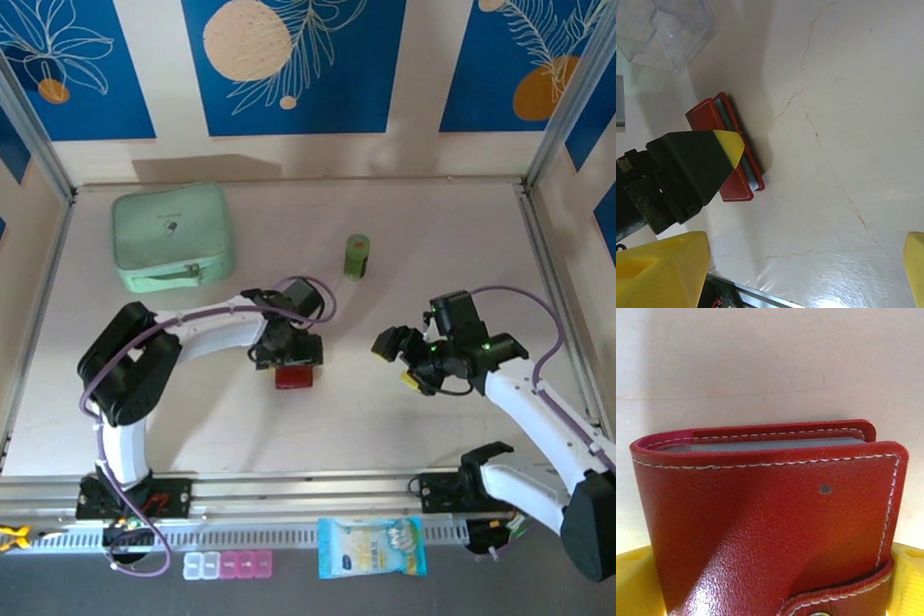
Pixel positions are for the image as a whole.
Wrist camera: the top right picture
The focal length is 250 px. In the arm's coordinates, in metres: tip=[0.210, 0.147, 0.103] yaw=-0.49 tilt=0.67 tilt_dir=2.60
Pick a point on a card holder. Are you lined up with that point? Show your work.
Card holder: at (736, 186)
Where the gripper would land, going straight down: (897, 159)
Error right in the picture ≈ -0.145 m
Error up in the picture ≈ -0.066 m
Picture right, in the arm's axes = (cos(yaw), sin(yaw)) = (cos(-0.49), sin(-0.49)) = (0.882, -0.471)
Picture up, in the arm's axes = (-sin(yaw), cos(yaw)) = (0.471, 0.882)
Move = error right × picture right + error up × picture up = -0.145 × (0.882, -0.471) + (-0.066) × (0.471, 0.882) = (-0.159, 0.010) m
New position = tip + move = (0.210, 0.147) + (-0.159, 0.010) = (0.051, 0.157) m
Distance to move = √((-0.159)² + 0.010²) = 0.159 m
Lined up (within 0.02 m)? 0.159 ≥ 0.02, so no
